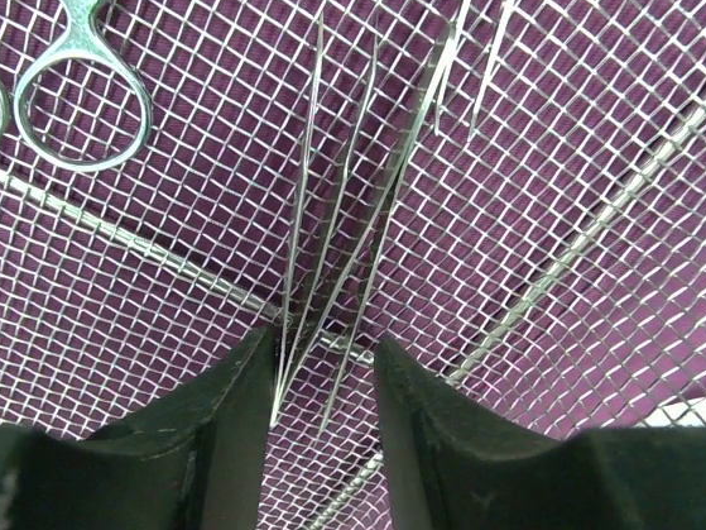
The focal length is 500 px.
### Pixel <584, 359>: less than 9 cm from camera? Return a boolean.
False

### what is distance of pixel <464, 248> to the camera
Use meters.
I'd say 0.141 m.

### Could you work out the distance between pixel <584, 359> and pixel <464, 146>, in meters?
0.085 m

